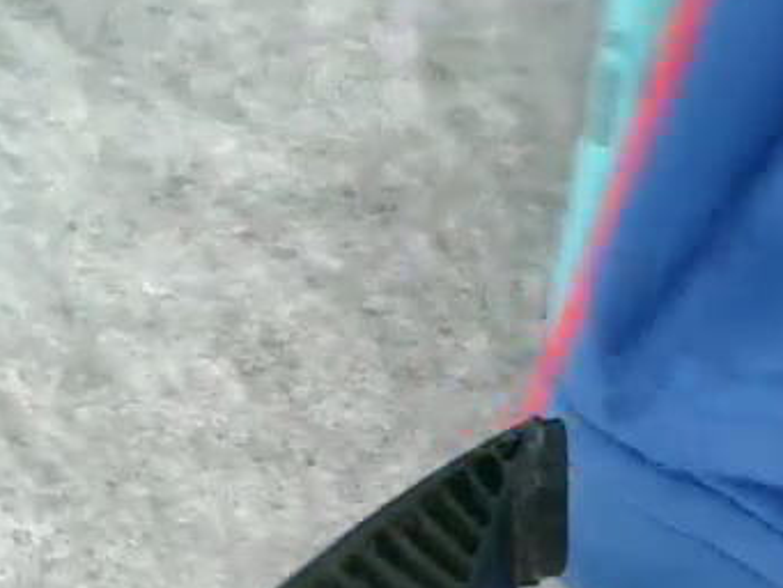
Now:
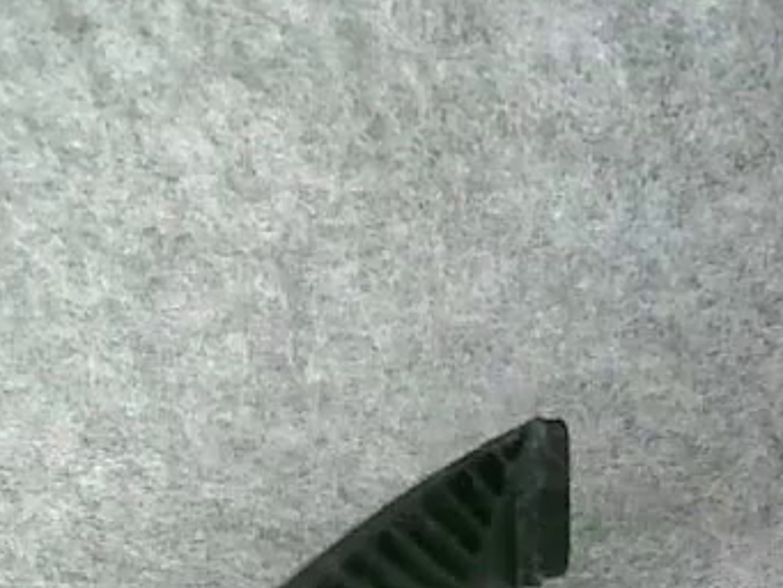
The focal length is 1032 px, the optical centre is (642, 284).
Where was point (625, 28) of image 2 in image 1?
[225, 345]
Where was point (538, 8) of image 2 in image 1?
[140, 345]
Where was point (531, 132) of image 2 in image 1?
[184, 448]
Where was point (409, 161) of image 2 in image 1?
[89, 495]
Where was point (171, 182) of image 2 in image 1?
out of view
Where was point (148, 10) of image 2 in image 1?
out of view
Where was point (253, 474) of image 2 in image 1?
out of view
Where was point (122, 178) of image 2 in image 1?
out of view
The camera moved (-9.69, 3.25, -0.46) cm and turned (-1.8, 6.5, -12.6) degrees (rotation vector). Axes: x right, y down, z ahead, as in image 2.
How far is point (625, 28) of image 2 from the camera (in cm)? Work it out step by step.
Match in image 1: (225, 345)
Lens distortion: small
Corrected for the turn = (225, 345) rotated by (1.8, -6.5, 12.6) degrees = (83, 204)
Disparity in x = 83 - 625 = -542 px
Pixels from centre = 83 - 642 = -559 px
Depth = (focal length * move right - pixels from centre * move ahead) / disparity = (1032 * (-9.69) - (-559) * (-0.46)) / (-542) = (-10000.08 - 257.14) / (-542) = -10257.22 / (-542) = 18.9 cm
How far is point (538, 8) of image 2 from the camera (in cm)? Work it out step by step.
Match in image 1: (140, 345)
Lens distortion: small
Corrected for the turn = (140, 345) rotated by (1.8, -6.5, 12.6) degrees = (-11, 184)
Disparity in x = -11 - 538 = -549 px
Pixels from centre = -11 - 642 = -653 px
Depth = (focal length * move right - pixels from centre * move ahead) / disparity = (1032 * (-9.69) - (-653) * (-0.46)) / (-549) = (-10000.08 - 300.38) / (-549) = -10300.46 / (-549) = 18.8 cm
